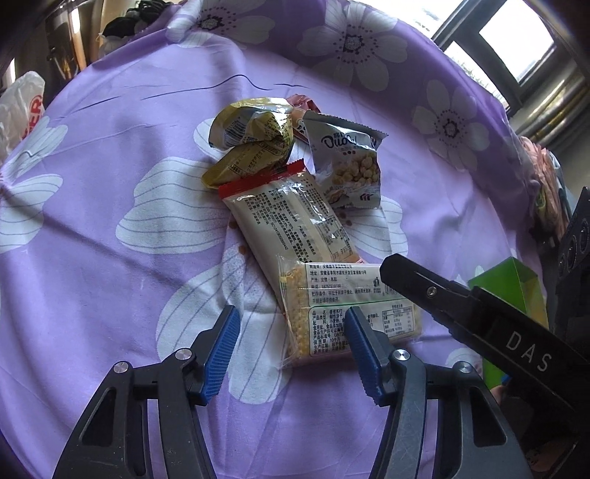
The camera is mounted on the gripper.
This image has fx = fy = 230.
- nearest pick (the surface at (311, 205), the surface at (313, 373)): the surface at (313, 373)
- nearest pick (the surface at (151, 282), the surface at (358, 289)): the surface at (151, 282)
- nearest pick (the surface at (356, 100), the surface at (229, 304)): the surface at (229, 304)
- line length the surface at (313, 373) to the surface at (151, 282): 4.2 in
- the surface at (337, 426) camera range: 4.2 in
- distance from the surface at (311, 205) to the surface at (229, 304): 3.2 in
